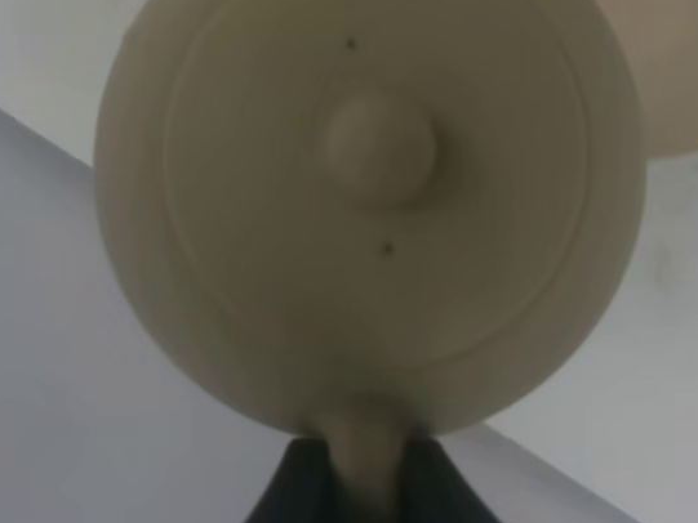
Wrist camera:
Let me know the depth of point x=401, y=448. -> I'd estimate 0.112 m.
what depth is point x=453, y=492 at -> Estimated at 0.098 m.
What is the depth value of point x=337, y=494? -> Point x=337, y=494 sits about 0.105 m away.
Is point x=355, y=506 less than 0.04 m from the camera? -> No
